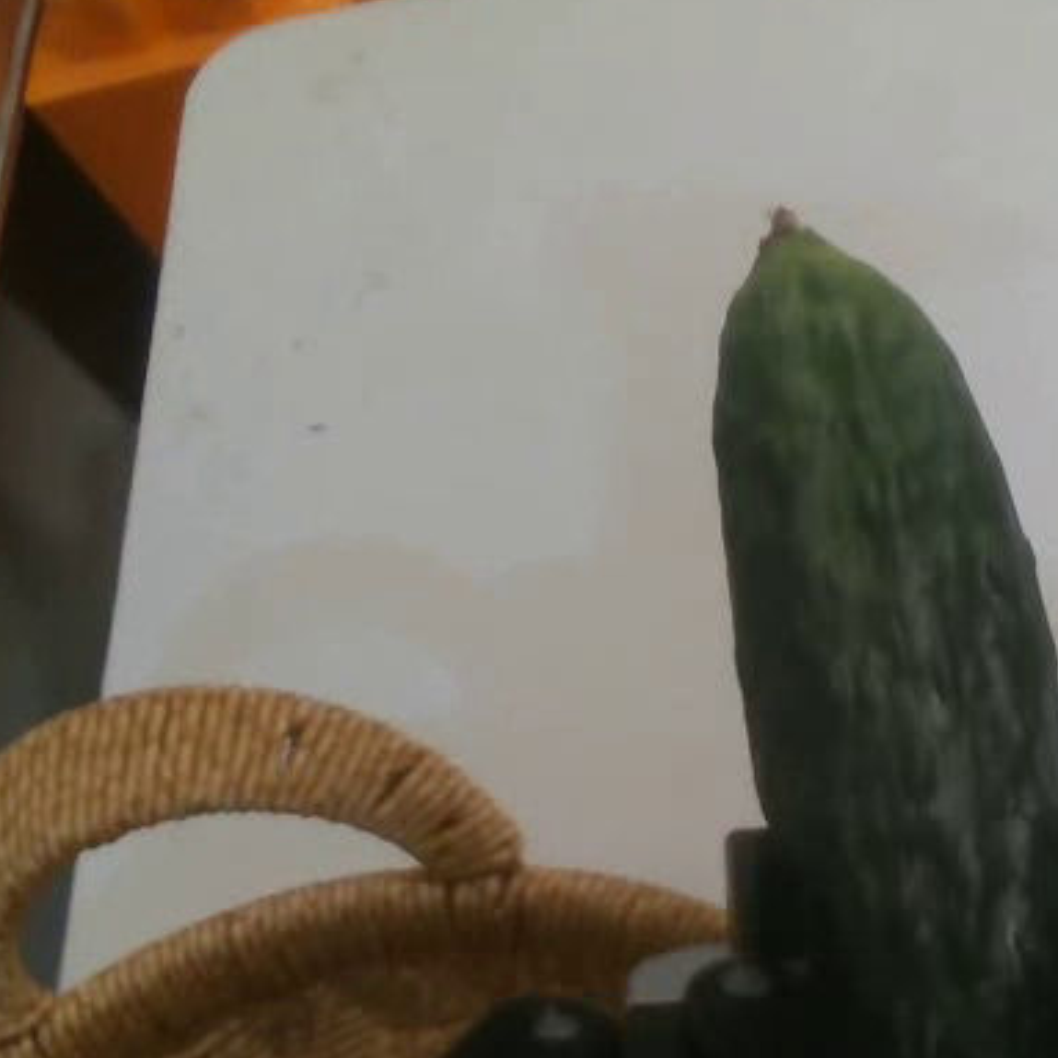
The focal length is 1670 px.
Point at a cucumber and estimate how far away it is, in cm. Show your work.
Location: (907, 725)
Edges: (748, 723), (1056, 673)
Span in pixels = √((1056 − 748)² + (723 − 673)²) = 312 px
Real span ≈ 3.1 cm
Depth = focal length × real span ÷ span in pixels = 1670 × 3.1 ÷ 312 = 16.6 cm
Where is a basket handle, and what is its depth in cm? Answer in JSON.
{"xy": [158, 755], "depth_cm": 26.2}
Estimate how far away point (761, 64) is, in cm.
48.1
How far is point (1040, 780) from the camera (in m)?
0.159
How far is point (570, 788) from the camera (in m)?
0.389
